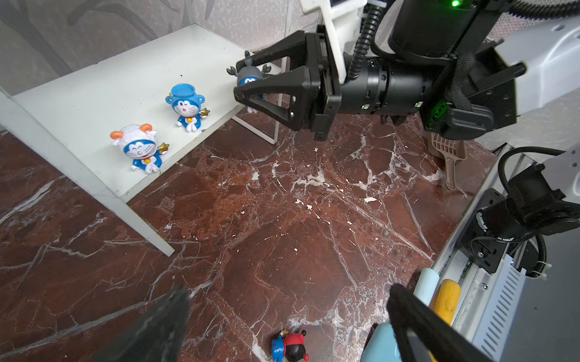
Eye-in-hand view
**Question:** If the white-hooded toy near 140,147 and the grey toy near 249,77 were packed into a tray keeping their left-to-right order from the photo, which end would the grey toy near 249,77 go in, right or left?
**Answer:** right

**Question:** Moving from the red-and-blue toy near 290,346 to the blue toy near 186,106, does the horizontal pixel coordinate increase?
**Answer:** no

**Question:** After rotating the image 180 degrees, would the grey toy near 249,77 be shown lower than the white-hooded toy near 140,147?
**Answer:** yes

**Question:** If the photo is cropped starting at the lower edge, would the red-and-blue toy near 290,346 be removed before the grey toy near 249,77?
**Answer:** yes

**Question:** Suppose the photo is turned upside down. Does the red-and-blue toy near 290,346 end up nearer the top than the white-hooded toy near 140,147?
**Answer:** yes

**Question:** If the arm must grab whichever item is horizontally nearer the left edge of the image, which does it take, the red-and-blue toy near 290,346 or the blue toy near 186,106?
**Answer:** the blue toy

